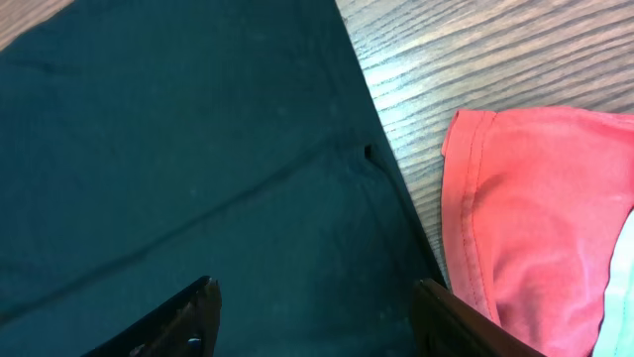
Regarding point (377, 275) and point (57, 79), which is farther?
point (57, 79)

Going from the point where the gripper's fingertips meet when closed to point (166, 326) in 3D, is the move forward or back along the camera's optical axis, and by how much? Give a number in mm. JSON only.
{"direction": "back", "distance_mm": 31}

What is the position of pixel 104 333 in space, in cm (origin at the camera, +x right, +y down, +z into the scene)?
(-16.8, 12.5, 25.5)

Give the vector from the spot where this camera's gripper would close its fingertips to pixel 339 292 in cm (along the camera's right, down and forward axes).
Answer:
(1.6, 4.0, 11.3)

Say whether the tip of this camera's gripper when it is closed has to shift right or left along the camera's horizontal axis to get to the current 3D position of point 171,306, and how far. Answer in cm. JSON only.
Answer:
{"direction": "left", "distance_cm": 3.2}

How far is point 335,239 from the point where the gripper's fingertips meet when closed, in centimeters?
11.4

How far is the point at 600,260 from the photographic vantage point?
0.169 m

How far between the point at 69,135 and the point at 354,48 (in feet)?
0.760

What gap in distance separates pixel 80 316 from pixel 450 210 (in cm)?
29.5

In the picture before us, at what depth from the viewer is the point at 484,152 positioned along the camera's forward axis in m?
0.180

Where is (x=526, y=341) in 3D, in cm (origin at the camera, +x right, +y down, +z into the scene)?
(11.9, 9.2, 17.9)

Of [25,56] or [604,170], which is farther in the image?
[25,56]

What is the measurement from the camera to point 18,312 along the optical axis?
0.902 feet

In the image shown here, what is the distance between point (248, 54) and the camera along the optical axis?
0.216 meters

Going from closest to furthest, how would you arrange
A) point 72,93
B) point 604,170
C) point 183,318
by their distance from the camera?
1. point 183,318
2. point 604,170
3. point 72,93

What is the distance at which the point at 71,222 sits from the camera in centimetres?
25.8

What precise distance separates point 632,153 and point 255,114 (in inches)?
8.39

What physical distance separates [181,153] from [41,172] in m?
0.135

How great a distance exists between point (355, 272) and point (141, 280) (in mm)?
164

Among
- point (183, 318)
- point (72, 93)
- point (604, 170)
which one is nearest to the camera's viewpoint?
point (183, 318)

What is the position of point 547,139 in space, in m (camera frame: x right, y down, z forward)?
(0.127, -0.021, 0.173)

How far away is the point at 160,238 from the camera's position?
23.8cm

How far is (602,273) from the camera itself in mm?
169

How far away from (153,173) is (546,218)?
0.256 meters

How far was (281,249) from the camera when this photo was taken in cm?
21.6

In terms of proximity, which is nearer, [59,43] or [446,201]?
[446,201]

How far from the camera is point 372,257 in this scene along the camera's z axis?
0.663 feet
